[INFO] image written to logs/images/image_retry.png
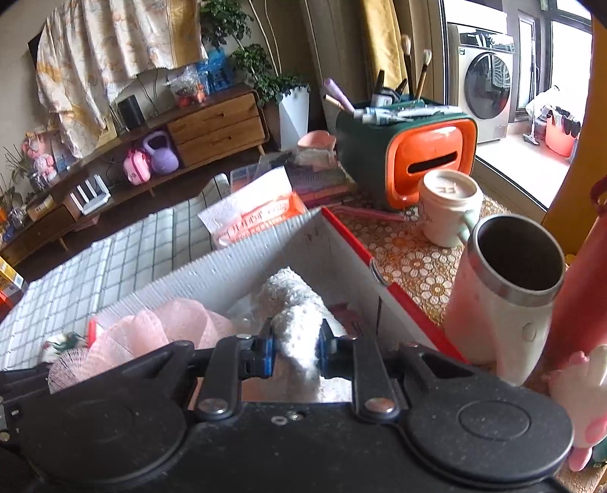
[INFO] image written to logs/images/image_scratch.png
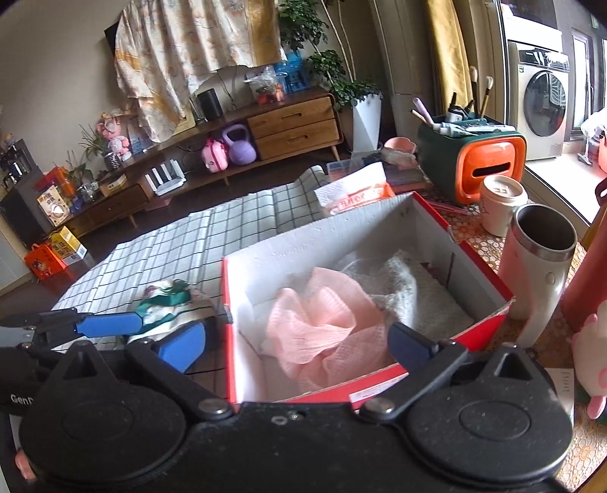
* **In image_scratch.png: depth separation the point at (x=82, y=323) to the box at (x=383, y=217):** 0.195m
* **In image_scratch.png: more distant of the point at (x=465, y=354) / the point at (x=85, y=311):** the point at (x=85, y=311)
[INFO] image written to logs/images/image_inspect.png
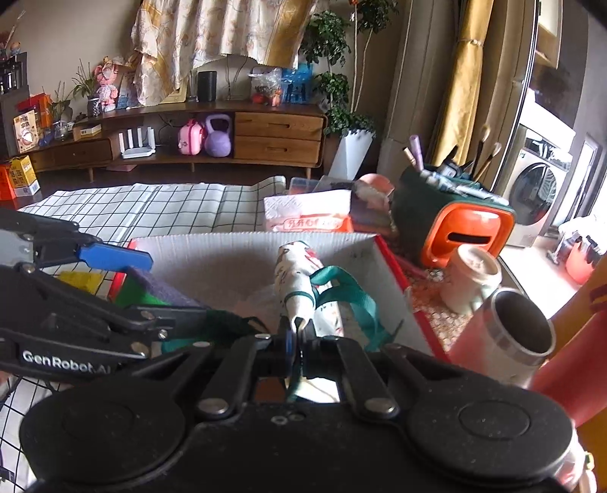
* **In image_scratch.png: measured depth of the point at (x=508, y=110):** 1.059m
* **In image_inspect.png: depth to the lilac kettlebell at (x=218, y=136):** 1.449m
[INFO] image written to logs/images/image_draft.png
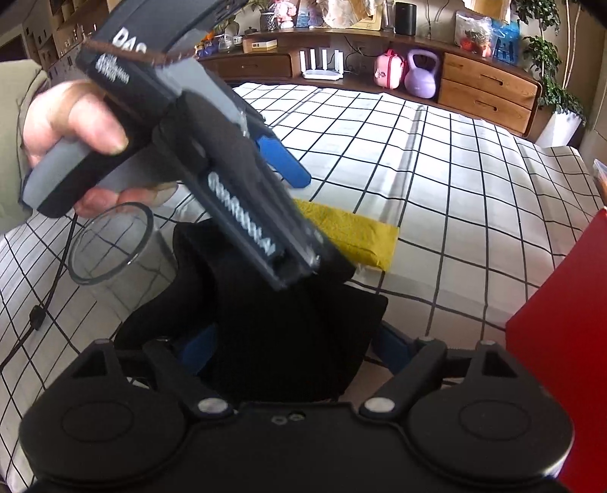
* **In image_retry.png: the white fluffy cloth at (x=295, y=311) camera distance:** 0.139m
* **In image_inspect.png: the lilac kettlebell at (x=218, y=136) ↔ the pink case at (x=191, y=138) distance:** 0.164m
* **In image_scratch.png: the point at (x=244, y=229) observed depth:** 0.563m
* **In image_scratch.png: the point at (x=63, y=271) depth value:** 1.790m
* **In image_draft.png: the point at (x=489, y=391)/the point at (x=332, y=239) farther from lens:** the point at (x=332, y=239)
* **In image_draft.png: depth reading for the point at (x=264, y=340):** 0.135m
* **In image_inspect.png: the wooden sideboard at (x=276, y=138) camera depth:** 1.462m
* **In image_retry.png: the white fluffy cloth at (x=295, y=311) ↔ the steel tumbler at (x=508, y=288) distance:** 0.135m
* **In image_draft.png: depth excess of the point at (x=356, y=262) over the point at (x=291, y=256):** 0.082m
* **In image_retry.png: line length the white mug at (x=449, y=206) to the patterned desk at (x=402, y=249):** 0.089m
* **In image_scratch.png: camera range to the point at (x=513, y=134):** 0.337m
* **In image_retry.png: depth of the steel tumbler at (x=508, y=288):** 0.142m
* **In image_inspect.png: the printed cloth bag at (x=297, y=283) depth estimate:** 0.157m
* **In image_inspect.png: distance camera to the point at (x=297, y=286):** 0.154m
